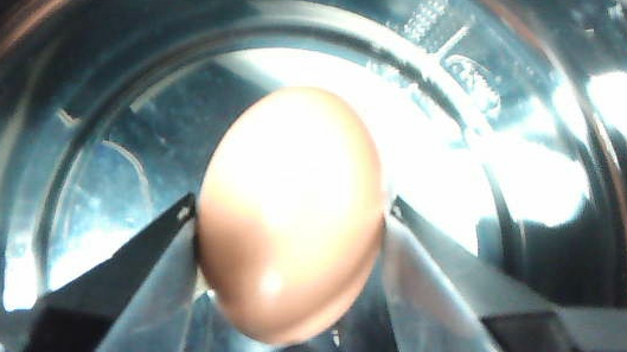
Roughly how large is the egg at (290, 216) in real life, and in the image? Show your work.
Physical size: about 5.4 cm
Opposite edges: (290, 88), (290, 343)
Size in pixels = 343 - 88 = 255 px
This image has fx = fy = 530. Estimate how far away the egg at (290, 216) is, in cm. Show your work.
Depth = focal length * physical size / size in pixels = 530 * 5.4 / 255 = 11.2 cm
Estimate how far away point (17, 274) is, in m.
0.16
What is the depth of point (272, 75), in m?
0.18
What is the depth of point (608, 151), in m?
0.14
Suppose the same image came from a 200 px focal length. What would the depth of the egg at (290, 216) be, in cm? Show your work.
Depth = focal length * physical size / size in pixels = 200 * 5.4 / 255 = 4.2 cm
